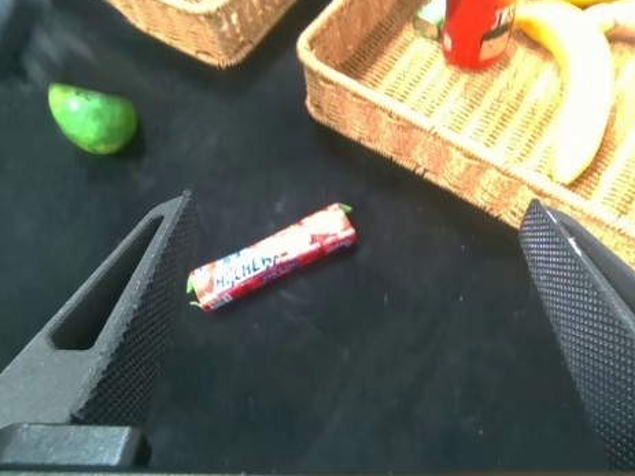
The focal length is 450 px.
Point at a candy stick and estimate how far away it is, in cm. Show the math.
Pixel: (272, 257)
Edge pixels: (195, 293), (349, 220)
Size in the image = sqrt((349 - 195)^2 + (293 - 220)^2) = 170 px
True size ≈ 12.6 cm
Depth = focal length * true size / size in the image = 450 * 12.6 / 170 = 33.4 cm
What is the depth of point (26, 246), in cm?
37.1
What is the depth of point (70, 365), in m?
0.076
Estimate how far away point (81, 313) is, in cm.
8.6
